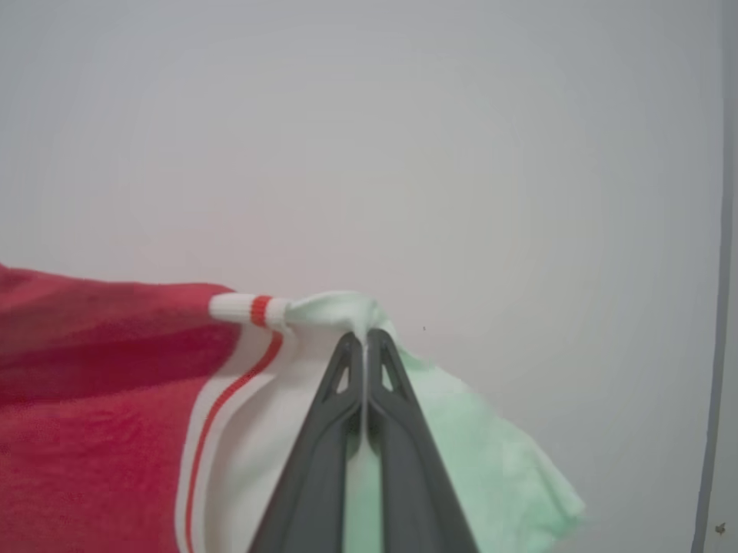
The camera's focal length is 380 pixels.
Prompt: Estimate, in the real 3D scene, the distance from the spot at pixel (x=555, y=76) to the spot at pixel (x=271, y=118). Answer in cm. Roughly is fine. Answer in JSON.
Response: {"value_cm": 21}

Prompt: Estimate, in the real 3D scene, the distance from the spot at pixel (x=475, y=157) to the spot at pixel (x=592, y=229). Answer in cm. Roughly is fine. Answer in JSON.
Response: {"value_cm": 10}

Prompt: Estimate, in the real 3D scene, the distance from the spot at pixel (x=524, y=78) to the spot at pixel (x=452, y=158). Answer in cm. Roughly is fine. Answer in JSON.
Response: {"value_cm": 8}

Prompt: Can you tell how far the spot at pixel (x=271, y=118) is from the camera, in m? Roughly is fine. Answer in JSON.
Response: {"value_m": 0.28}

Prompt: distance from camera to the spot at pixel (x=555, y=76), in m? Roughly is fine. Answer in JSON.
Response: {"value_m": 0.28}

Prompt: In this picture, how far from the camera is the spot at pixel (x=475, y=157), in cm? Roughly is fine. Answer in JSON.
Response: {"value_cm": 28}

